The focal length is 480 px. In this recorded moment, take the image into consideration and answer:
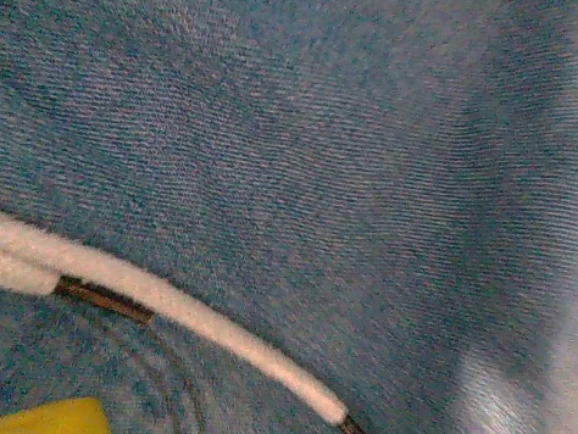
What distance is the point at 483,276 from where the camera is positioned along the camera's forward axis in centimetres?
13.8

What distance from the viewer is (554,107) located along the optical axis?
5.52 inches

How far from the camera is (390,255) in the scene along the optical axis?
0.432 ft

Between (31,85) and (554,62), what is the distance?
0.141m

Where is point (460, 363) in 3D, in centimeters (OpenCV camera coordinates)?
(5.2, 4.4, 13.8)

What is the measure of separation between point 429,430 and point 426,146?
84 millimetres

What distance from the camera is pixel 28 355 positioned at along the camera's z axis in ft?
0.367

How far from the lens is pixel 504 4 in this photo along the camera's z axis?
13.6 cm

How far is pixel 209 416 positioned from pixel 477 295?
83 mm

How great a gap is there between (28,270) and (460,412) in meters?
0.123

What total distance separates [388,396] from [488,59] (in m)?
0.102

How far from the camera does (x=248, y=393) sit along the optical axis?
4.90 inches

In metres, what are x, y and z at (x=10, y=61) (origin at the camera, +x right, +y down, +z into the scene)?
(-0.059, -0.033, 0.109)

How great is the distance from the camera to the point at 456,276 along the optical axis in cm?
13.7

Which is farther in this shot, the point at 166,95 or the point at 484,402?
the point at 484,402

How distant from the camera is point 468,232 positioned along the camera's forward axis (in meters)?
0.137

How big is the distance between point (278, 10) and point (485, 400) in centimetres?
12.7

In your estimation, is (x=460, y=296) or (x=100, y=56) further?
(x=460, y=296)

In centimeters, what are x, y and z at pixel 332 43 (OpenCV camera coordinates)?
(1.1, -4.5, 12.6)

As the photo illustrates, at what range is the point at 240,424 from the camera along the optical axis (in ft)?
0.408
